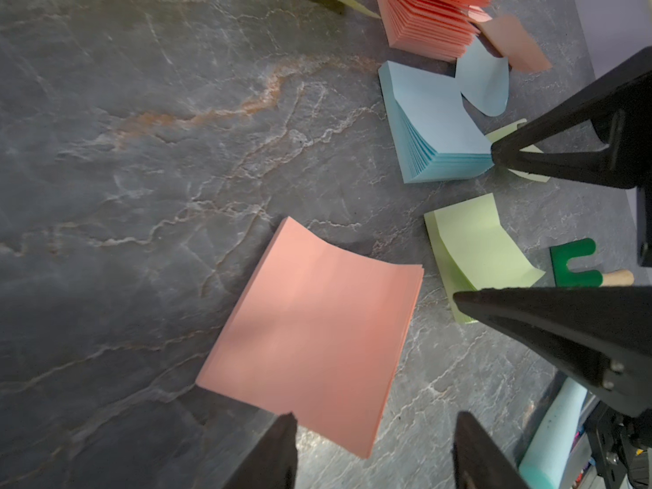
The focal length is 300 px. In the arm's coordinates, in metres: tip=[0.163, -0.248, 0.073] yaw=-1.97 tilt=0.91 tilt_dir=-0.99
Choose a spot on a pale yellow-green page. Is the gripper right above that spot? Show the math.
Pale yellow-green page: at (490, 260)
Going straight down, the gripper lands at: (319, 410)
Error right in the image ≈ 0.127 m
Error up in the image ≈ 0.078 m
Image right, in the arm's axes = (cos(yaw), sin(yaw)) = (cos(-1.97), sin(-1.97)) = (-0.389, -0.921)
Image up, in the arm's axes = (-sin(yaw), cos(yaw)) = (0.921, -0.389)
Move = error right × image right + error up × image up = 0.127 × (-0.389, -0.921) + 0.078 × (0.921, -0.389) = (0.022, -0.147) m
New position = tip + move = (0.163, -0.248) + (0.022, -0.147) = (0.185, -0.395) m
Length of the move = √(0.022² + (-0.147)²) = 0.149 m
Lined up (within 0.02 m)? 0.149 ≥ 0.02, so no
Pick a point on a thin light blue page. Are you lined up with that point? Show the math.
Thin light blue page: at (481, 69)
Going straight down, the gripper lands at: (319, 410)
Error right in the image ≈ 0.160 m
Error up in the image ≈ 0.259 m
Image right, in the arm's axes = (cos(yaw), sin(yaw)) = (cos(-1.97), sin(-1.97)) = (-0.389, -0.921)
Image up, in the arm's axes = (-sin(yaw), cos(yaw)) = (0.921, -0.389)
Move = error right × image right + error up × image up = 0.160 × (-0.389, -0.921) + 0.259 × (0.921, -0.389) = (0.176, -0.248) m
New position = tip + move = (0.163, -0.248) + (0.176, -0.248) = (0.339, -0.496) m
Length of the move = √(0.176² + (-0.248)²) = 0.304 m
Lined up (within 0.02 m)? 0.304 ≥ 0.02, so no
